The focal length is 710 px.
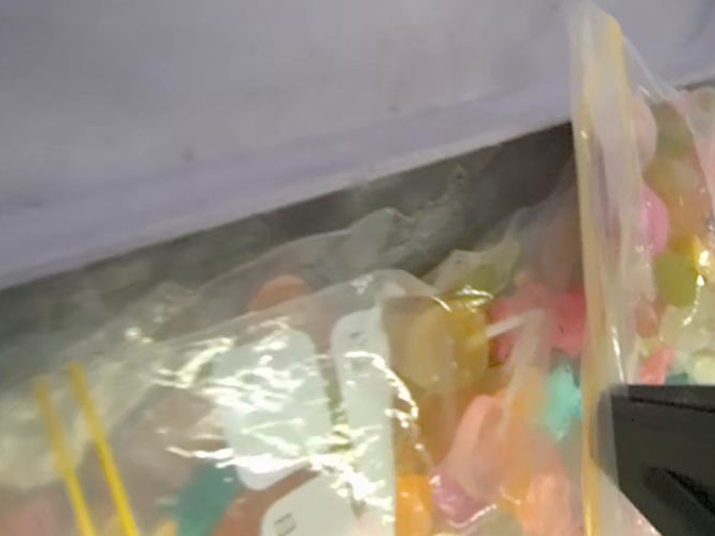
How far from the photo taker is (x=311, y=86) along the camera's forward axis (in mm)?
160

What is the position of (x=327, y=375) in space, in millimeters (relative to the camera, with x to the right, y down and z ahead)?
(-4, 20, 149)

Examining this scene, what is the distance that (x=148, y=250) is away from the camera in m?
0.15

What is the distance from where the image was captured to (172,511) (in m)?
0.14

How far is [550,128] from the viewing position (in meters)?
0.20

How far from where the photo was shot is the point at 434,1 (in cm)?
17.3

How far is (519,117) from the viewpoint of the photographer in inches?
7.37

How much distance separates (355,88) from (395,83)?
1.1 cm

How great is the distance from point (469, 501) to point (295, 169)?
0.08 meters

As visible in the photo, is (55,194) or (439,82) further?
(439,82)

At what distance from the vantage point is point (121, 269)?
0.15 m

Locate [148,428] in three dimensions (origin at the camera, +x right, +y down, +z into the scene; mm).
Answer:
(-33, 25, 135)

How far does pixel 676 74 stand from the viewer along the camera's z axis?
0.21 metres

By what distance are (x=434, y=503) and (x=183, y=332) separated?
0.07 m

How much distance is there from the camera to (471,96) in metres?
0.18

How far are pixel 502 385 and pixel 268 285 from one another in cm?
6.2

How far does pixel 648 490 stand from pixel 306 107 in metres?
0.11

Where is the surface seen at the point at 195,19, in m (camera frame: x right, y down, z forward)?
(-0.030, -0.045, 0.146)

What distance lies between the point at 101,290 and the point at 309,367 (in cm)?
4.1
